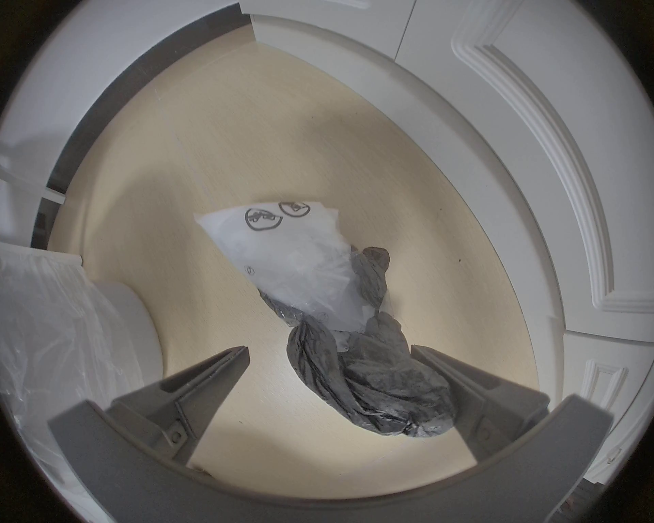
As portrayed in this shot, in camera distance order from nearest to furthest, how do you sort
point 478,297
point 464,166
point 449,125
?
point 449,125
point 464,166
point 478,297

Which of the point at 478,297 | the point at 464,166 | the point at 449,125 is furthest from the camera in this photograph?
the point at 478,297

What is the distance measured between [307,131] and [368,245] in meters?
0.168

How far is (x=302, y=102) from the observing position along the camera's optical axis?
0.662 ft

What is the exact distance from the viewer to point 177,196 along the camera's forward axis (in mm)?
185

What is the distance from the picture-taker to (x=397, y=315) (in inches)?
7.27

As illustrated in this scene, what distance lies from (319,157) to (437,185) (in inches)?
6.18

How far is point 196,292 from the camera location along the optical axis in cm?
17.9

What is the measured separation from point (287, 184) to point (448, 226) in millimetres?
205

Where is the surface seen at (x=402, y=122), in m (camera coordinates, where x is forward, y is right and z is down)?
(0.187, 0.102, -0.188)

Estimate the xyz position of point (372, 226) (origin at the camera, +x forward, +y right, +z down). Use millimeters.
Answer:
(191, 51, -39)

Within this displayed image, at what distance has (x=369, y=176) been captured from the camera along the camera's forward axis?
7.73 inches

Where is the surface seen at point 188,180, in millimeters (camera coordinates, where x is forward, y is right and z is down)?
(187, -187, -110)

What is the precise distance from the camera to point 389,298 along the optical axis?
18.6 centimetres

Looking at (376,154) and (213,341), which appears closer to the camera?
(213,341)

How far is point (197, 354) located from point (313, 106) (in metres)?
0.370

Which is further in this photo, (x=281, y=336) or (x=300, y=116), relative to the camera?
(x=300, y=116)

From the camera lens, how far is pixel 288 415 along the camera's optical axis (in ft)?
0.553

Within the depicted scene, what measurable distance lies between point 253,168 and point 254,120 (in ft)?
0.280

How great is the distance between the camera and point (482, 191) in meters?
0.159

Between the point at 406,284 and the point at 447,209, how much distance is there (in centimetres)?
11.6

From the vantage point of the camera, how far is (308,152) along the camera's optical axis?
196 millimetres

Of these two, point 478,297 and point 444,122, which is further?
point 478,297
